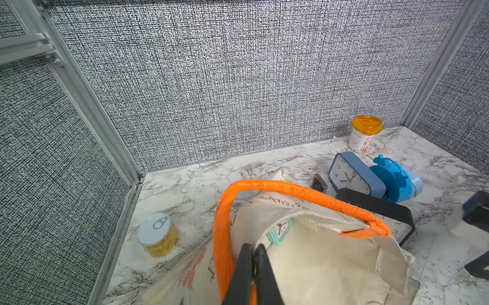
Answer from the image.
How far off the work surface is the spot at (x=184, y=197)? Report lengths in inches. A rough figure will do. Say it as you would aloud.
zero inches
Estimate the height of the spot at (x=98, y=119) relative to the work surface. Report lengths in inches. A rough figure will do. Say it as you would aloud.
eight inches
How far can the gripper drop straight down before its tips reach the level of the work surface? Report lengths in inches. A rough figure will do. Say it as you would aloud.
twelve inches
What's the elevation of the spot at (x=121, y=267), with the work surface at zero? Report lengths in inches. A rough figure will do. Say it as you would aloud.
zero inches
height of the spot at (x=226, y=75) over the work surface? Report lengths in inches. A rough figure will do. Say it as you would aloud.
ten inches
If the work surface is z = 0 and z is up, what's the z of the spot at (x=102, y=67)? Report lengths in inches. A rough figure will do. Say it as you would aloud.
twelve inches
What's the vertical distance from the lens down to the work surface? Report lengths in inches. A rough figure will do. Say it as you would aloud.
sixteen inches
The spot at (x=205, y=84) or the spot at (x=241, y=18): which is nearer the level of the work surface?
the spot at (x=205, y=84)
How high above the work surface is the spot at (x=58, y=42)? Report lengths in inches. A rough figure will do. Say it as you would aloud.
fifteen inches
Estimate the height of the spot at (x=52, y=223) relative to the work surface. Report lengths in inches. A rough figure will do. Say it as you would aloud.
four inches
